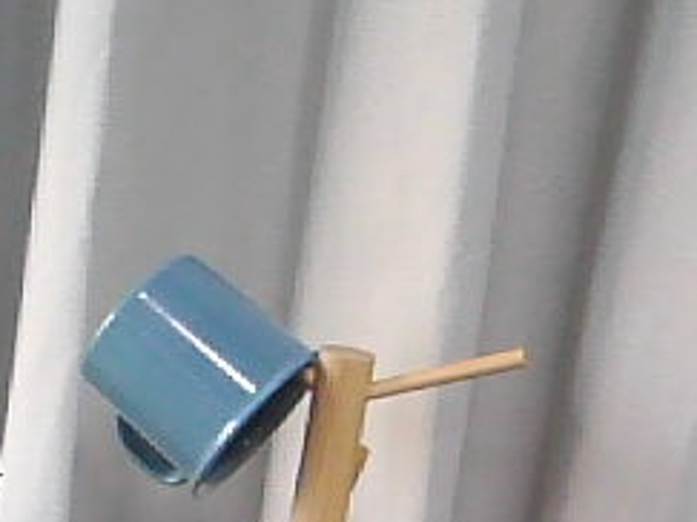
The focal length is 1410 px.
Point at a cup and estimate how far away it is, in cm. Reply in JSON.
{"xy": [196, 371], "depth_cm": 53.1}
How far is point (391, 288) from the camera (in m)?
0.65
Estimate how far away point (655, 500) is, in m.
0.64
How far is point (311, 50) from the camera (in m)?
0.66
